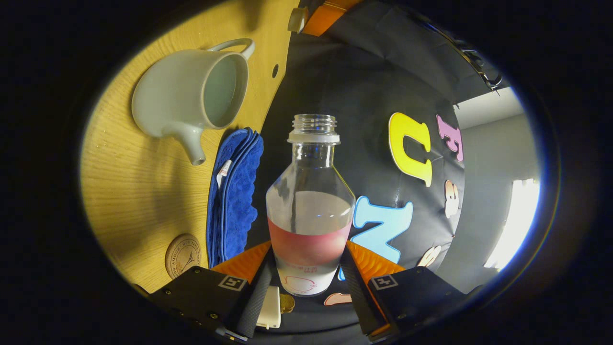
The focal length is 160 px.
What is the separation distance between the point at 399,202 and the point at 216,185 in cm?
55.5

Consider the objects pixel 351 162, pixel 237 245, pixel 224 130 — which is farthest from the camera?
pixel 351 162

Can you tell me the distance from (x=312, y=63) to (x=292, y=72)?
0.314 feet

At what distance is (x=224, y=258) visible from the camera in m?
0.187

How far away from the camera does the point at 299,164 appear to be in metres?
0.092

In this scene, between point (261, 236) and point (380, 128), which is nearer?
point (261, 236)

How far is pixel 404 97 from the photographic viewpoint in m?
0.499

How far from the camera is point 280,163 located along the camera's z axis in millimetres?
439

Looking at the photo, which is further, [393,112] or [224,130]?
[393,112]

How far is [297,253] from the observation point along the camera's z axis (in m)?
0.088

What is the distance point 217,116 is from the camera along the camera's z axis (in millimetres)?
85

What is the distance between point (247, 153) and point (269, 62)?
0.282 m

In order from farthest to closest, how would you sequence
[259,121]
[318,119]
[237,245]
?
[259,121], [237,245], [318,119]

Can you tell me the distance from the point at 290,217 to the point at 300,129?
5.8cm

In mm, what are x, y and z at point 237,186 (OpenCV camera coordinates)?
(-124, 20, 253)

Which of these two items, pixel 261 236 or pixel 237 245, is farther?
pixel 261 236

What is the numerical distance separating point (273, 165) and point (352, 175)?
24.0 cm

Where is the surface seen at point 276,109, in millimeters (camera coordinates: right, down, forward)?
(-105, -252, 457)

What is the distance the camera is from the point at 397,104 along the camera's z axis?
499 millimetres

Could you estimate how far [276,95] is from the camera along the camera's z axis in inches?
17.63

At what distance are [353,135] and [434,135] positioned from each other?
502mm

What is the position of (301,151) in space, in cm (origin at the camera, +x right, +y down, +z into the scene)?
(-0.3, -1.7, 8.9)

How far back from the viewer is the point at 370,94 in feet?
1.567
